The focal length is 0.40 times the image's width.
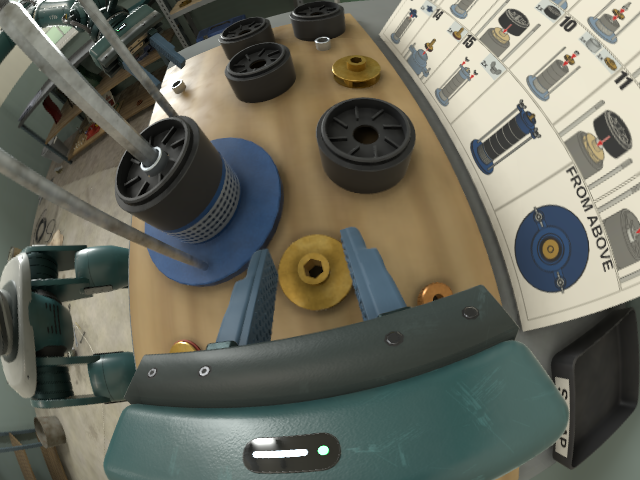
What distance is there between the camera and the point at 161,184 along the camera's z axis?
0.431 ft

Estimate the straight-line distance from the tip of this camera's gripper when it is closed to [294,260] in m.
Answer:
0.039

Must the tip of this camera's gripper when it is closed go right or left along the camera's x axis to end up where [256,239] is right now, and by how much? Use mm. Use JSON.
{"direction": "left", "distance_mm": 43}

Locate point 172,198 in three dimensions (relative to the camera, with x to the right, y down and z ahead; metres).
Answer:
(-0.090, -0.025, 0.139)

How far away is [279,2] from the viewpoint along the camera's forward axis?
1454 millimetres

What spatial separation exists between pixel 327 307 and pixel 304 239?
5.3 cm

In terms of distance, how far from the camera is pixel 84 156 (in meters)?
1.601

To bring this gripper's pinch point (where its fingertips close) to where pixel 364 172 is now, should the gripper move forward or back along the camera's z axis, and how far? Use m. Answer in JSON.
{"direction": "forward", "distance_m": 0.027}

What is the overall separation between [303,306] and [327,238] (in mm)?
53

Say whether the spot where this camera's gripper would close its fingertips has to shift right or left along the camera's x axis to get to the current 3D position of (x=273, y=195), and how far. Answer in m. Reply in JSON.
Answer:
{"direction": "left", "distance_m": 0.031}

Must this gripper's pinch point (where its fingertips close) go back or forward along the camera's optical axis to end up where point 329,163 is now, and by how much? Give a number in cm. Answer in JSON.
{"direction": "forward", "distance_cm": 3.9}

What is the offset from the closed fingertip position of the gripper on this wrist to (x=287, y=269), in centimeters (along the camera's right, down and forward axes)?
(-1.7, 1.4, 3.5)

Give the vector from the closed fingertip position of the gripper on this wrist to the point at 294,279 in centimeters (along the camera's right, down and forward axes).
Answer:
(-1.1, 2.1, 3.2)

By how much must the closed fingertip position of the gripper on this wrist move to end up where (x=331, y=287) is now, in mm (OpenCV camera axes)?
(15, 26, 27)

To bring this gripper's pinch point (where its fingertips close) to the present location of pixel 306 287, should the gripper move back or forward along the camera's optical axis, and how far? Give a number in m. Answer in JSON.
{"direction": "forward", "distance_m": 0.029}

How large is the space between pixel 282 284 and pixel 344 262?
0.048 metres

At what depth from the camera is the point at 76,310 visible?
44.58 inches

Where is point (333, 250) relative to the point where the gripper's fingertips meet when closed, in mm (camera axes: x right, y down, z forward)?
(17, 0, 35)

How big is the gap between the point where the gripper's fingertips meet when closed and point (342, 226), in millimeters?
61

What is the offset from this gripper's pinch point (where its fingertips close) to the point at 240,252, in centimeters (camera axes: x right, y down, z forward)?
(-5.5, 0.2, 4.4)
